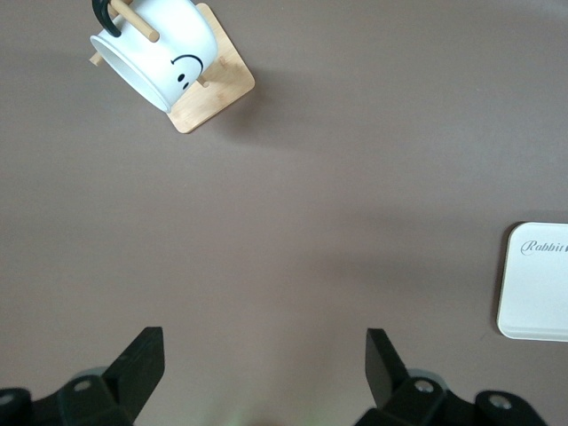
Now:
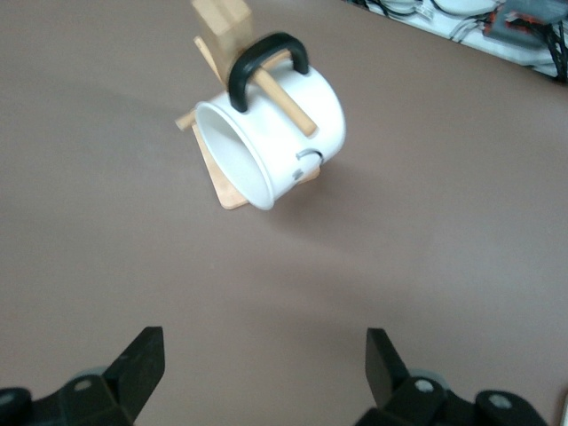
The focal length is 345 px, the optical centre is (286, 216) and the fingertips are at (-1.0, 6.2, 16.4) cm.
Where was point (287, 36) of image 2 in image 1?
out of view
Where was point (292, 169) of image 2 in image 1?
[174, 74]
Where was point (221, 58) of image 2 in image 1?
out of view
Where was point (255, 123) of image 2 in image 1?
[127, 43]
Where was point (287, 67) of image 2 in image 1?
out of view
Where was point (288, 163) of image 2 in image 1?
[167, 70]
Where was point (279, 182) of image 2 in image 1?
[166, 88]
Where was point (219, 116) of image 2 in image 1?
[102, 44]
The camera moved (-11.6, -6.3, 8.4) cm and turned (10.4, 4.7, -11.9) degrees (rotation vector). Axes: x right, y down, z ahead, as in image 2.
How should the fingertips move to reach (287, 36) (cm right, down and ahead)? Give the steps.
In image 1: out of view, so can't triangulate
Depth by eye ≈ 21.7 cm
Right of the camera = (x - centre x) * depth / focal length = (287 - 286) * 21.7 / 345 = 0.1 cm
Down from the camera = (y - centre y) * depth / focal length = (36 - 216) * 21.7 / 345 = -11.3 cm
Offset = (right, down, depth) - fingertips = (0.1, -11.3, 21.7) - (-1.0, 6.2, 16.4) = (1.1, -17.5, 5.3) cm
Between the fingers? no
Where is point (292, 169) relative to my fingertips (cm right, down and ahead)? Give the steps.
In image 1: (174, 74)
Lens distortion: small
With the camera's turn undone = (174, 74) rotated by (-10.4, -4.7, 11.9) degrees = (175, 118)
Shift in x = 175 - 292 = -117 px
Pixels from centre = 175 - 286 = -111 px
Depth = (focal length * move right - pixels from centre * move ahead) / shift = (345 * (-11.6) - (-111) * 8.4) / (-117) = (-4002 - (-932.4)) / (-117) = -3069.6 / (-117) = 26.2 cm
Right of the camera = (x - centre x) * depth / focal length = (292 - 286) * 26.2 / 345 = 0.5 cm
Down from the camera = (y - centre y) * depth / focal length = (169 - 216) * 26.2 / 345 = -3.6 cm
Offset = (right, down, depth) - fingertips = (0.5, -3.6, 26.2) - (-1.0, 6.2, 16.4) = (1.5, -9.8, 9.8) cm
Between the fingers? no
